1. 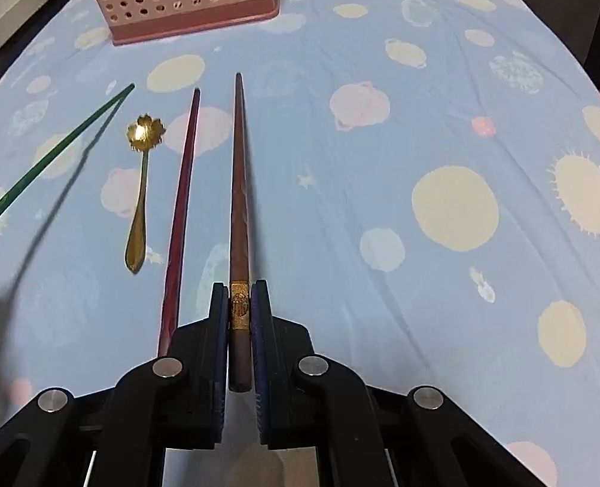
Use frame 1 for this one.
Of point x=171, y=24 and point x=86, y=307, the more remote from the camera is point x=171, y=24.
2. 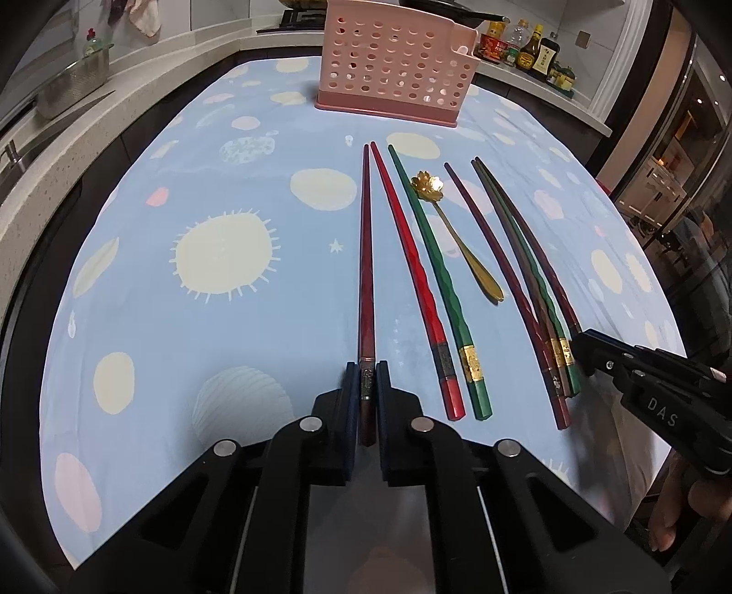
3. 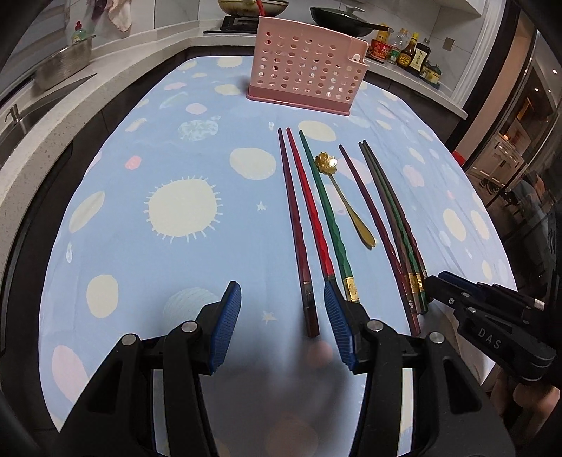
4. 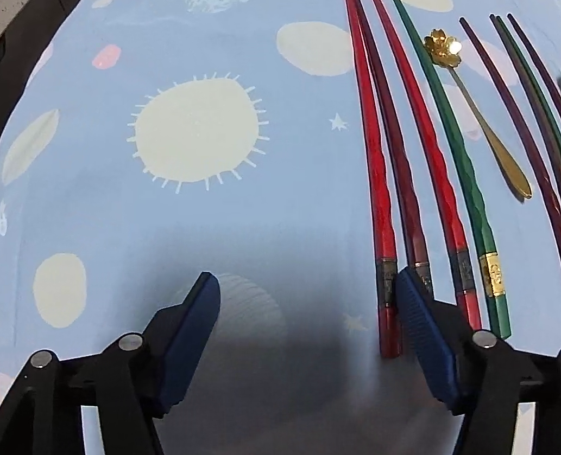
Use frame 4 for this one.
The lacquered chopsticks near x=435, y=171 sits 14 centimetres from the camera.
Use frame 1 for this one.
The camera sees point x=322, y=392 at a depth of 8 centimetres.
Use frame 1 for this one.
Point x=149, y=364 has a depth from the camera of 8 centimetres.
